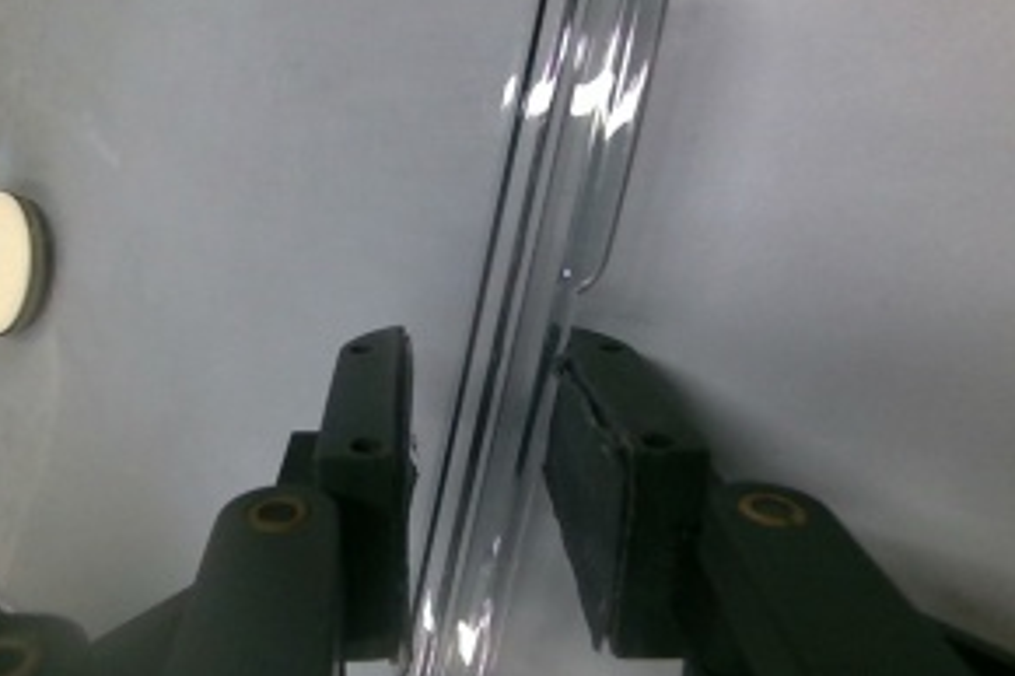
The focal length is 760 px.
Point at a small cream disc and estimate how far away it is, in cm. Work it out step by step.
Pixel: (1, 250)
Opposite edges: (1, 194), (1, 334)
Apparent size = 334 − 194 = 140 px
Real size ≈ 3.3 cm
Distance = focal length × real size ÷ apparent size = 760 × 3.3 ÷ 140 = 17.9 cm
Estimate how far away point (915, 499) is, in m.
0.08
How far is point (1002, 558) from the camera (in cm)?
7.9
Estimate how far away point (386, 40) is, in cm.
12.1
